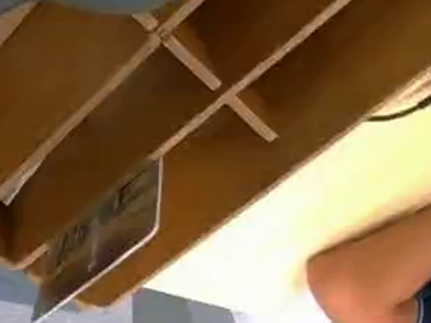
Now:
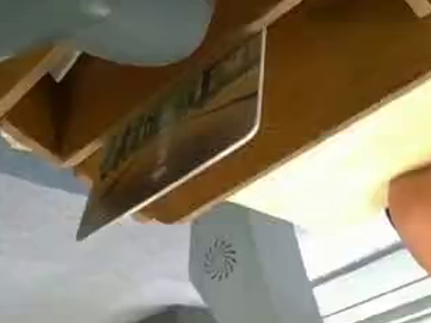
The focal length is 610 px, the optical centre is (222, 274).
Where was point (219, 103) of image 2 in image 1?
[131, 211]
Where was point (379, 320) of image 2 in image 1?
out of view
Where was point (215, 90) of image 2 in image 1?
[127, 202]
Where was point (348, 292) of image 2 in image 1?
out of view
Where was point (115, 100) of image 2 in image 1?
[54, 215]
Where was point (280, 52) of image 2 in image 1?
[178, 170]
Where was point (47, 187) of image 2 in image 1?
out of view
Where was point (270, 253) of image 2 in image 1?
out of view
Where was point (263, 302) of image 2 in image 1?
out of view
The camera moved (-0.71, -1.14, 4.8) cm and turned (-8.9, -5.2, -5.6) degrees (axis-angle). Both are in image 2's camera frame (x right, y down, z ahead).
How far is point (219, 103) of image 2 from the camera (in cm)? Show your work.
In image 1: (131, 211)
Lens distortion: small
Corrected for the turn = (131, 211) rotated by (8.9, 5.2, 5.6) degrees = (197, 108)
Disparity in x = 197 - 219 = -22 px
Pixels from centre = 197 - 222 = -25 px
Depth = (focal length · move right - pixels from centre · move ahead) / disparity = (610 · (-0.71) - (-25) · 4.8) / (-22) = (-433.1 - (-120)) / (-22) = -313.1 / (-22) = 14.2 cm
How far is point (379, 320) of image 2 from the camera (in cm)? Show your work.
In image 1: out of view, so can't triangulate
Estimated depth ≈ 370.6 cm
